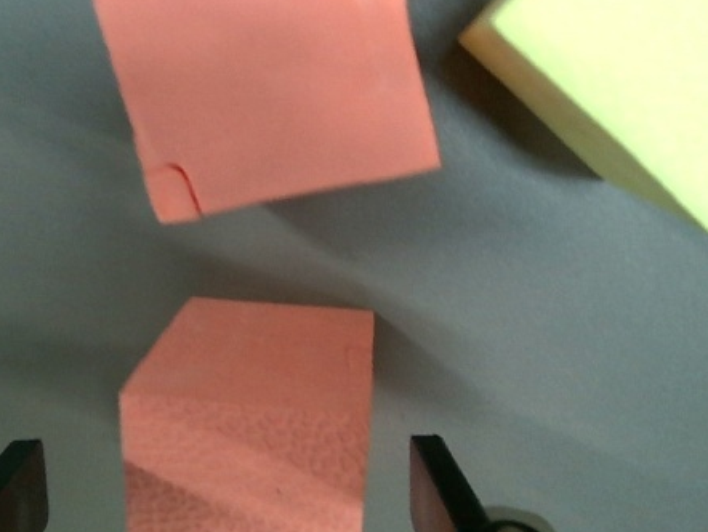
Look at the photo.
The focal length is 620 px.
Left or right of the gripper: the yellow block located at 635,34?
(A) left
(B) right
(B) right
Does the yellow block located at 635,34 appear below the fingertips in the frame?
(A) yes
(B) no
(B) no
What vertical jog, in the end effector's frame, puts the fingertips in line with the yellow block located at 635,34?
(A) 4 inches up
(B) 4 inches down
(A) 4 inches up
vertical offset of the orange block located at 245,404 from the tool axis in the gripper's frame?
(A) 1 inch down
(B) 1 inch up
(B) 1 inch up
